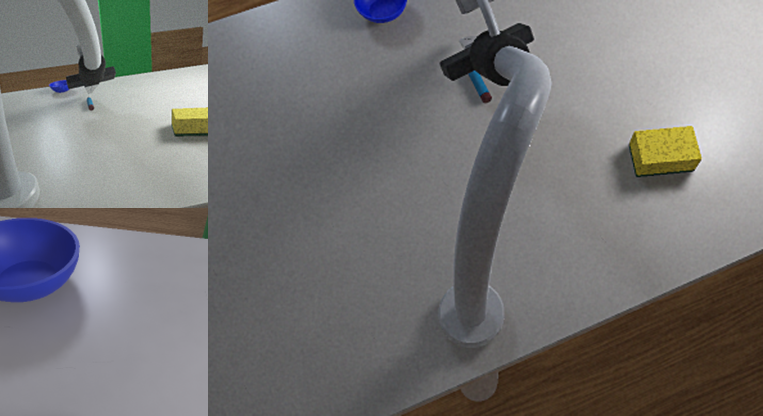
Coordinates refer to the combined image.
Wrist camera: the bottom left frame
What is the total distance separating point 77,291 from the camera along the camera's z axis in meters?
0.228

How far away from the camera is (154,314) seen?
20.7 centimetres

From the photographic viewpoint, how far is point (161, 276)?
23.7 cm

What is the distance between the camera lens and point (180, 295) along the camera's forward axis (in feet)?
0.719

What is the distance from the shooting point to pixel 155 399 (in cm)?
15.8

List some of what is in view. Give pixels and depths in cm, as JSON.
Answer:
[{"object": "bowl", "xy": [16, 258], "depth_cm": 25.1}]

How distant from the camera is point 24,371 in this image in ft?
0.587
